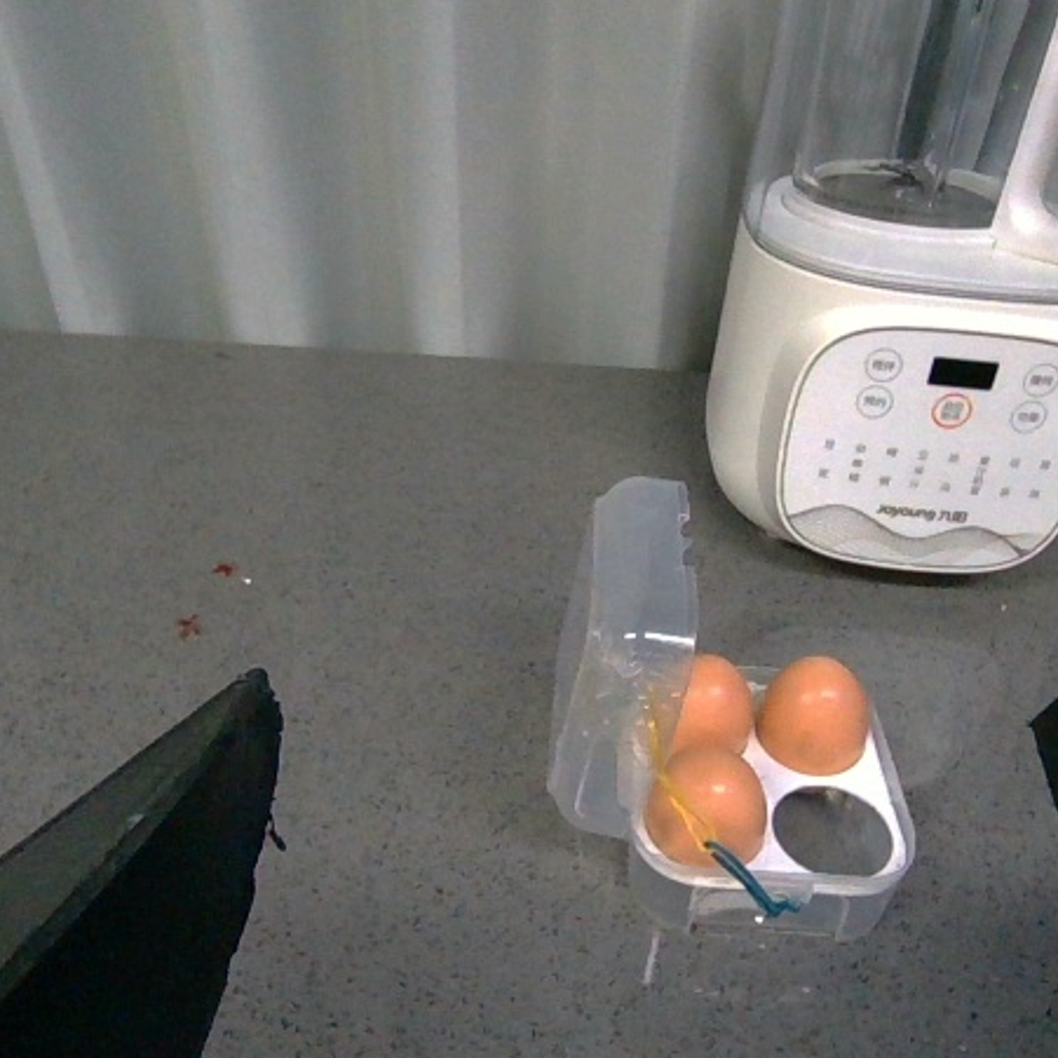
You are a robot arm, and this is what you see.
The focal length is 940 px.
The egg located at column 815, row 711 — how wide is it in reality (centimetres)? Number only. 3.9
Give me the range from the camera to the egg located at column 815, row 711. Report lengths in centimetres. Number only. 35.2
